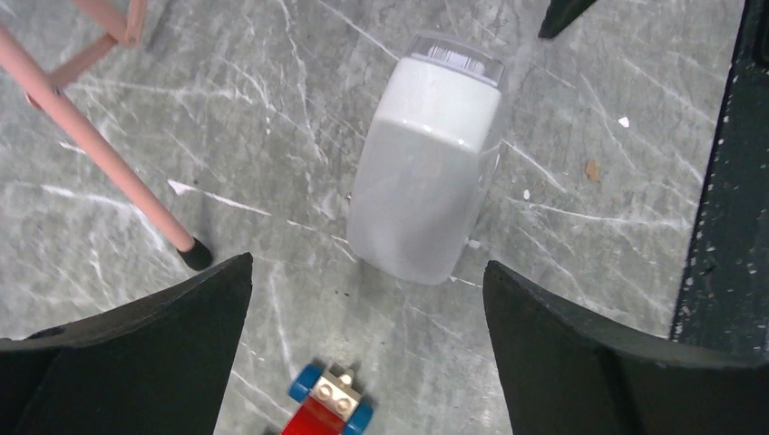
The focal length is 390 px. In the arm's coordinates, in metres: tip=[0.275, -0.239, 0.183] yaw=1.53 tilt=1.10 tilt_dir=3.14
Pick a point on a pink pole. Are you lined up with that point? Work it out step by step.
Pink pole: at (30, 68)
Where the gripper would land, going straight down: (389, 285)
Gap right in the picture ≈ -0.177 m
Gap up in the picture ≈ 0.101 m
Picture right, in the arm's axes = (cos(yaw), sin(yaw)) = (cos(1.53), sin(1.53)) = (0.041, 0.999)
Picture up, in the arm's axes = (-sin(yaw), cos(yaw)) = (-0.999, 0.041)
Move = gap right × picture right + gap up × picture up = -0.177 × (0.041, 0.999) + 0.101 × (-0.999, 0.041) = (-0.108, -0.173) m
Target = tip + move = (0.275, -0.239) + (-0.108, -0.173) = (0.167, -0.412) m
Length of the move = √((-0.108)² + (-0.173)²) = 0.204 m
Lined up (within 0.02 m)? 0.204 ≥ 0.02, so no
